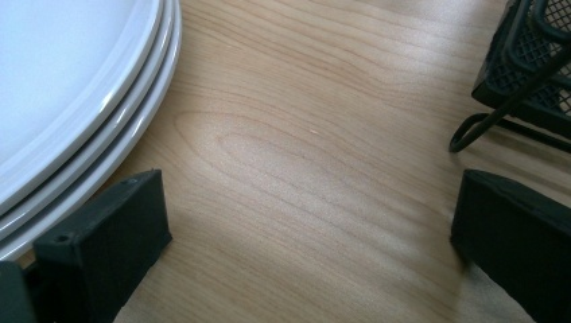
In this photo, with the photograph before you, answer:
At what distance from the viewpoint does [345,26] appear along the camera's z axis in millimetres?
141

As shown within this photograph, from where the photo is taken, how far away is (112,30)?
0.130m

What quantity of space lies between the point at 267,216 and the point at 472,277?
6.7 cm

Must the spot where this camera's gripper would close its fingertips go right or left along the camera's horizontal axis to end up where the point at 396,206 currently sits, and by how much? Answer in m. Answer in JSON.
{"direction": "right", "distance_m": 0.030}

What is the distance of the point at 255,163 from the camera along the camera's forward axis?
10.8 cm

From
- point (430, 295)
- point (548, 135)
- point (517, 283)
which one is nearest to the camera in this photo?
point (517, 283)

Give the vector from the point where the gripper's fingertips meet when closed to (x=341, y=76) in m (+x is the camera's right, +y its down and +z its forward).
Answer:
(0.016, -0.044, 0.014)

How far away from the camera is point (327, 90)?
0.123 meters

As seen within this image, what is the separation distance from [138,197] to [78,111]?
3.9 cm

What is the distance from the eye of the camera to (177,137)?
0.372 ft

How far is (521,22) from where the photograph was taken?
8.0 cm

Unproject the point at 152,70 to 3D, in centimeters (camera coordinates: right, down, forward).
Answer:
(-4.3, -3.0, 9.6)

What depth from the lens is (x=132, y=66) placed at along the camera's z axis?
0.093 meters

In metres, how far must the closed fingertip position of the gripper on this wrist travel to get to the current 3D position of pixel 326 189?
0.011

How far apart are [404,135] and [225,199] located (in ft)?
0.236

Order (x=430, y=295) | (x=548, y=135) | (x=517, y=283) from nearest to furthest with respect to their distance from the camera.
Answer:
1. (x=517, y=283)
2. (x=430, y=295)
3. (x=548, y=135)

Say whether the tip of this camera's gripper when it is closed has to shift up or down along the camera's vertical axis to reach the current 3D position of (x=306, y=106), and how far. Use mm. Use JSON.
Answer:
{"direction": "up", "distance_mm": 29}

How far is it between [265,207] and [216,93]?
0.055 meters

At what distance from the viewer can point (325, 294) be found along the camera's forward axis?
0.088 m

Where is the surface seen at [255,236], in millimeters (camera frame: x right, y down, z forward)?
(-10, 25, 96)

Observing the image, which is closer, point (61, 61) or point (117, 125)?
point (117, 125)

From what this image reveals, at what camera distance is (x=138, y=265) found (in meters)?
0.070

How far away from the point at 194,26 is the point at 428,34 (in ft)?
0.368

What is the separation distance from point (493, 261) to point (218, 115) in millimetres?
101

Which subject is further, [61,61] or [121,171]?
[61,61]

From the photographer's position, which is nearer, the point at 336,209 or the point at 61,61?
the point at 336,209

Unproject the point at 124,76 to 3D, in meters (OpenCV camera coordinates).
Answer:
(-0.050, -0.027, 0.091)
